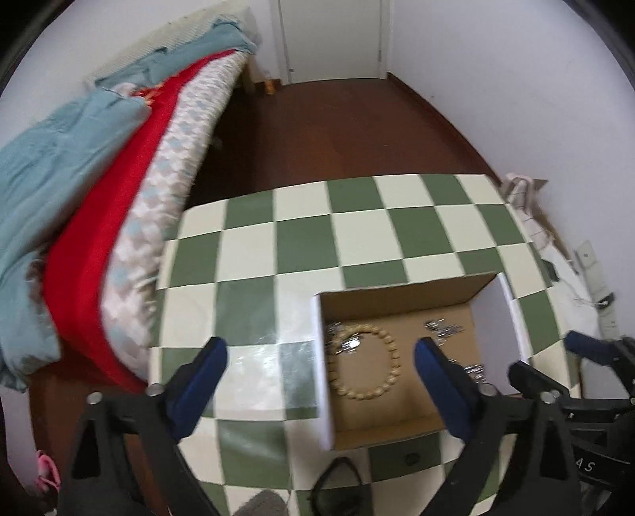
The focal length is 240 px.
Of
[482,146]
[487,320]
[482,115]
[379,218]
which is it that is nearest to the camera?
[487,320]

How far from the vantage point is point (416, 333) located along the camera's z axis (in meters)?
0.22

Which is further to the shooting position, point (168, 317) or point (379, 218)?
point (379, 218)

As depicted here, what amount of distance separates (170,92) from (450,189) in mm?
937

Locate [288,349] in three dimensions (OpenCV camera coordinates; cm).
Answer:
(-3.0, 7.7, 22.5)

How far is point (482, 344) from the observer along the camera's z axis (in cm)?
20.1

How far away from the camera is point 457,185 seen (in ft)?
1.05

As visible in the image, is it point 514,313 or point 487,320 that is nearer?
point 514,313

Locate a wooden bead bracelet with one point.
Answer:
[391, 376]

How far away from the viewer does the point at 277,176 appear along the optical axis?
96.7cm

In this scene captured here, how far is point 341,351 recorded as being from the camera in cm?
21.8

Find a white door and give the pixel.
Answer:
(329, 35)

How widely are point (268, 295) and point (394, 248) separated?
0.493 ft

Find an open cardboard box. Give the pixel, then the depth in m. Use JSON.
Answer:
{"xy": [401, 291], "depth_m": 0.187}

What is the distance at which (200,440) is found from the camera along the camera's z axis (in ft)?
0.59

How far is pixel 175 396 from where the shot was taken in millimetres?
66

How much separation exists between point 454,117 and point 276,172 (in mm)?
1018

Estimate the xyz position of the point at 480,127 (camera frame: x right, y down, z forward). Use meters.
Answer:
(0.766, -0.676, 0.821)

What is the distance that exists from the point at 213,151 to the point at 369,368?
1.31 m

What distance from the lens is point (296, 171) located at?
0.97 m
